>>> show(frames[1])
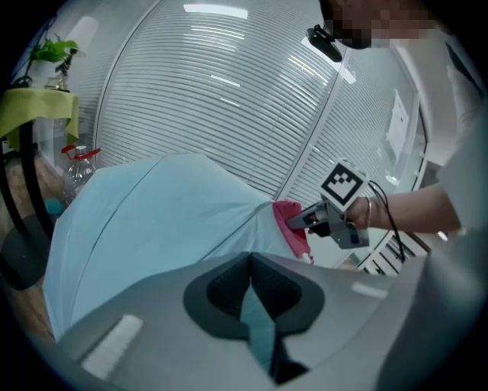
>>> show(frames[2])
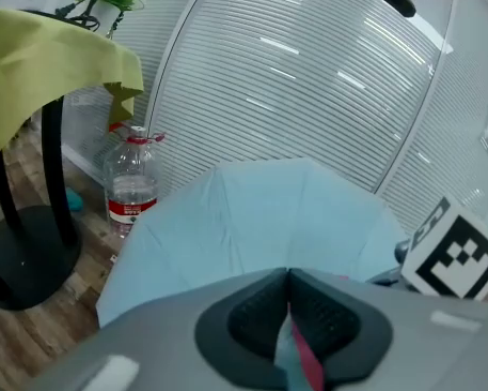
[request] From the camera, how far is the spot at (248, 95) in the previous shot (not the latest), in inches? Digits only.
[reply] 15.3
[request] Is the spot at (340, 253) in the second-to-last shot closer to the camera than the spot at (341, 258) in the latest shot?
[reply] No
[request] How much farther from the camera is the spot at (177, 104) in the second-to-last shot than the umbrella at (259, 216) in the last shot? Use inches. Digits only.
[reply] 2.8
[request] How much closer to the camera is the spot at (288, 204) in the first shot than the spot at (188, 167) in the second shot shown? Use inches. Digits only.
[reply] 21.3
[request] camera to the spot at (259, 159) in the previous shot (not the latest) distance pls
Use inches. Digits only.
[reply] 19.9
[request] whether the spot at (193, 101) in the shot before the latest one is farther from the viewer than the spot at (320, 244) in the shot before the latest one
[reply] No
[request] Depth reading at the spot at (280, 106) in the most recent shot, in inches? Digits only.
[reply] 23.1
